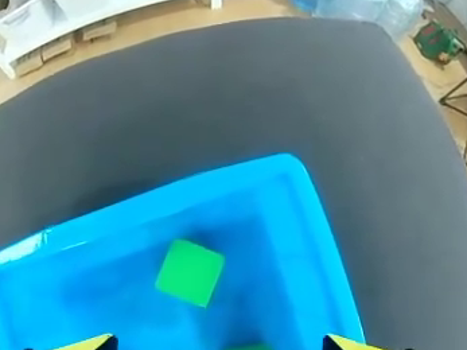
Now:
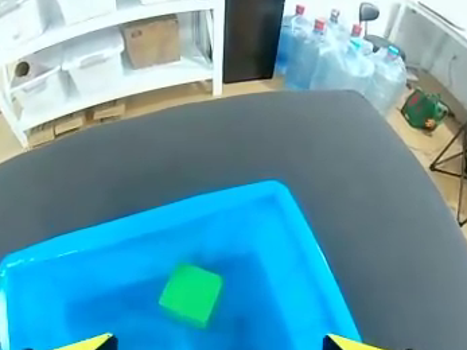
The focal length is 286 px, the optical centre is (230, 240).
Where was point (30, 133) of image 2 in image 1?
[16, 64]
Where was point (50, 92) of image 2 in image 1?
[34, 20]
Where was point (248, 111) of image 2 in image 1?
[253, 41]
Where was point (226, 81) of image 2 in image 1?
out of view
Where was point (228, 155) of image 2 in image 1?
[229, 95]
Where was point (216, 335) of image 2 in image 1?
[217, 310]
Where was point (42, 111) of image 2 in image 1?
[27, 40]
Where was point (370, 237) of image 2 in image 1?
[385, 201]
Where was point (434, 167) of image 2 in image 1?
[444, 101]
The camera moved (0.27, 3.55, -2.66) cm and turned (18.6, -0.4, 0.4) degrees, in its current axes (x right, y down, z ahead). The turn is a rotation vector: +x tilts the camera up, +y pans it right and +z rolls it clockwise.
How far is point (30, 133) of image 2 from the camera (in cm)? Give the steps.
In image 1: (16, 64)
Lens distortion: too large to triangulate
Estimated depth ≈ 119.6 cm
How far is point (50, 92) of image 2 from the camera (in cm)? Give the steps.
In image 1: (34, 20)
Lens distortion: too large to triangulate
Estimated depth ≈ 100.5 cm
